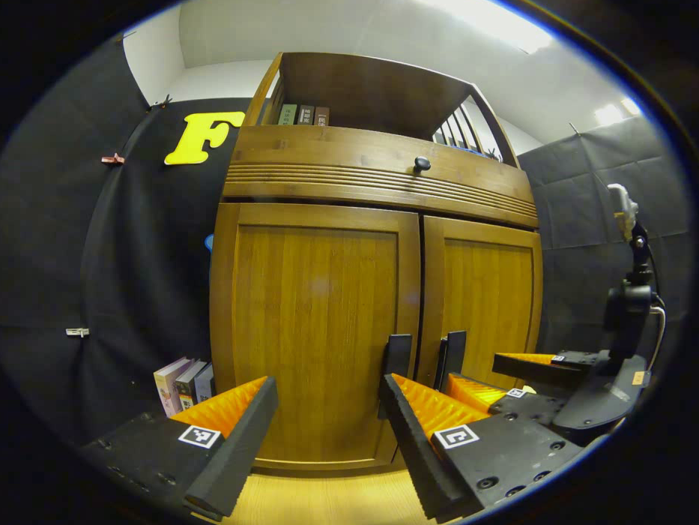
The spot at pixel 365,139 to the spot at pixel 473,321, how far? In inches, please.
Roughly 14.5in in a straight line.
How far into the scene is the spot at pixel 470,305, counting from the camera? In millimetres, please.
Roughly 326mm.
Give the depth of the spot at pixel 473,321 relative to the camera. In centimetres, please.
That's 32.5cm.
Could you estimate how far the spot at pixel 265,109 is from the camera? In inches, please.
The depth is 18.9in.
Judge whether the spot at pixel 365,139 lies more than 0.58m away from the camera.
no
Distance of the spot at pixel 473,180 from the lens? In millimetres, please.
About 364mm.
